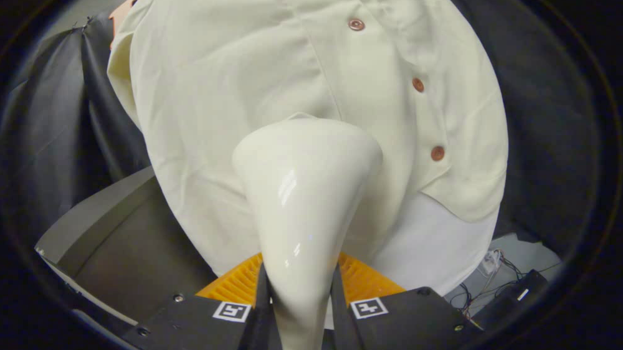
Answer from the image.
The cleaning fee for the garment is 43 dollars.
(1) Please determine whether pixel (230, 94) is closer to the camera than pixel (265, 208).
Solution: nope
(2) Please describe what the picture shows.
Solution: The picture shows a glossy white flared object between black and orange gripper fingers, in front of a cream garment with copper-coloured buttons.
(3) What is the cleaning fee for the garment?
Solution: The cleaning fee is 43 dollars.
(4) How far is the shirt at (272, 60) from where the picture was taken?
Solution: roughly 13.1cm
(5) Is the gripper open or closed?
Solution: The gripper is closed around an object.
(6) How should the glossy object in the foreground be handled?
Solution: Gently, without knocking it.
